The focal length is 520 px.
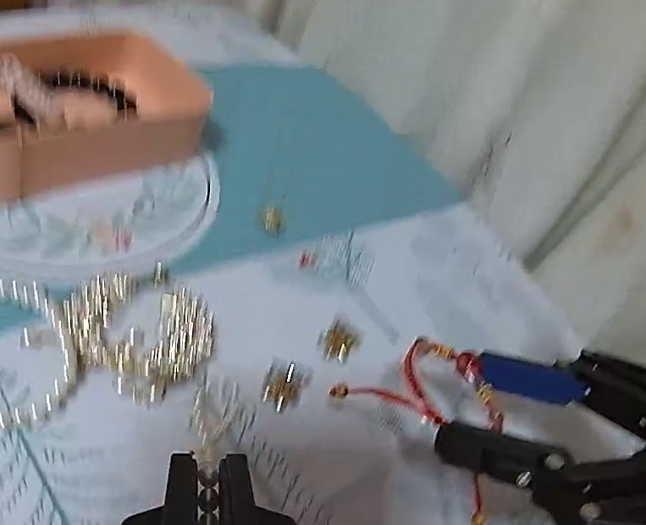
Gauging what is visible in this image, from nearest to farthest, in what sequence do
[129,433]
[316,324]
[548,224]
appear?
[129,433]
[316,324]
[548,224]

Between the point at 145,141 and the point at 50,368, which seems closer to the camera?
the point at 50,368

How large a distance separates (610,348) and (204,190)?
0.382 meters

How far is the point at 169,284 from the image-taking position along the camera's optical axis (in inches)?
10.58

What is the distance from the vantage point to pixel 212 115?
0.406 m

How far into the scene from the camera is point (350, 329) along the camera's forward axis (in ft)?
1.005

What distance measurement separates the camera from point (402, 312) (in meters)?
0.339

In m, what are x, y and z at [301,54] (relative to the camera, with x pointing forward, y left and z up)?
(0.582, 0.014, 0.245)

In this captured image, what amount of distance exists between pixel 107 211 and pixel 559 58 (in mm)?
407

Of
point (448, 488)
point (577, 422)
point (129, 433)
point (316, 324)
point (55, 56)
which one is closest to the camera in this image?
point (129, 433)

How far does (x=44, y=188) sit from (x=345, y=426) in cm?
21.4

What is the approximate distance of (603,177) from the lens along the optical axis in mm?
419

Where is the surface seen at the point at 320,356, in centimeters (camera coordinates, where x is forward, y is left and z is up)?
(28.2, 0.1, -5.1)

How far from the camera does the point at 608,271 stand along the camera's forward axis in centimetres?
41.0

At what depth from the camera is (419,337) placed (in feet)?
1.082

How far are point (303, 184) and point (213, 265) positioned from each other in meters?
0.123

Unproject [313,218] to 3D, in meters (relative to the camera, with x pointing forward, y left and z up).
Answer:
(0.363, 0.006, 0.030)

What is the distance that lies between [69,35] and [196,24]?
0.230 m

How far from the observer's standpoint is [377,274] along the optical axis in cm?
35.4

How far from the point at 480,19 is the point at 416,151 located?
0.157 metres

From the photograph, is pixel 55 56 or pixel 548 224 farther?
pixel 548 224

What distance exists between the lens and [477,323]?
372 mm

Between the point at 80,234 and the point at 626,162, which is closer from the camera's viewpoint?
the point at 80,234
